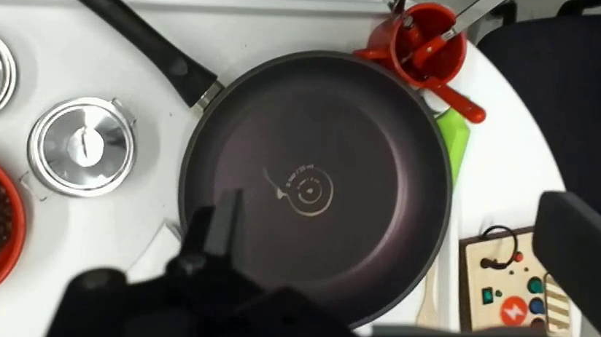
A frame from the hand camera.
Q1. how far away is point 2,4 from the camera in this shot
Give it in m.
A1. 0.536 m.

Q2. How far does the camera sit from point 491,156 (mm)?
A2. 690 mm.

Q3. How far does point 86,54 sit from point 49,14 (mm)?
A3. 53 mm.

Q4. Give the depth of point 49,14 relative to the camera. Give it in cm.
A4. 54.7 cm.

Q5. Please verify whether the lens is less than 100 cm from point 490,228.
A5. Yes.

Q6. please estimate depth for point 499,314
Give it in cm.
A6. 67.7 cm.

